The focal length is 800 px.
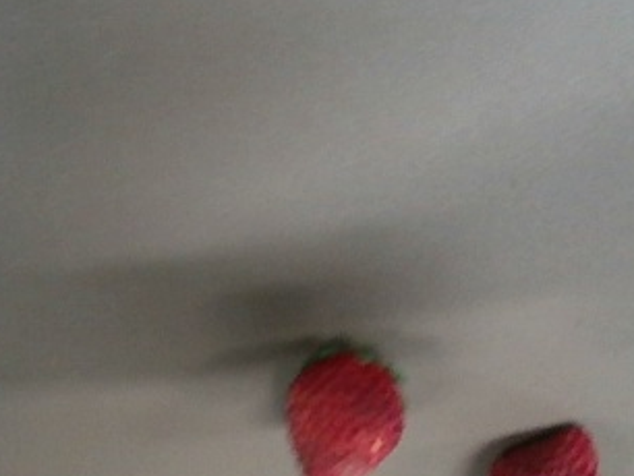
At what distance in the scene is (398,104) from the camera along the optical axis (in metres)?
0.180

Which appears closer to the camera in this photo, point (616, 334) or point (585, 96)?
point (585, 96)

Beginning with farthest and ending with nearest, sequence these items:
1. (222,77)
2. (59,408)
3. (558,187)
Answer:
(59,408), (558,187), (222,77)

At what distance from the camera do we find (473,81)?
178 mm

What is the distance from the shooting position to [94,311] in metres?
0.200

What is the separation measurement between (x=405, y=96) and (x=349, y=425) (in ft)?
0.259

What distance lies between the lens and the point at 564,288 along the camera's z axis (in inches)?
8.23

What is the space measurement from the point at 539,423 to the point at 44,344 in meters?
0.139

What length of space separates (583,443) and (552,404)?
0.014 m

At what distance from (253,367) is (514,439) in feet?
0.262

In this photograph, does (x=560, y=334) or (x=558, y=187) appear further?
(x=560, y=334)

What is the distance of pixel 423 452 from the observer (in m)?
0.234

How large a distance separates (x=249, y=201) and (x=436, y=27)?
0.186 ft

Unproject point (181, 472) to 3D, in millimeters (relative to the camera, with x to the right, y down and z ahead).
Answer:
(-40, 69, 230)

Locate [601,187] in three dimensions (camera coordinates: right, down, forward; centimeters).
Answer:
(6.6, -1.2, 19.5)

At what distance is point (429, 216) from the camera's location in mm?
195

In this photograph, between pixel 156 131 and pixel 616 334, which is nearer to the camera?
pixel 156 131

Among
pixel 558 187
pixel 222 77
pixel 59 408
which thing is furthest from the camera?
pixel 59 408

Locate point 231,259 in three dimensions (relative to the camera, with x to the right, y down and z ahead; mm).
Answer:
(-21, 5, 196)

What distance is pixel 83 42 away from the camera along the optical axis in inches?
6.53

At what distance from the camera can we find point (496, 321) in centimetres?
21.2

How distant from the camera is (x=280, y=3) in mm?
166
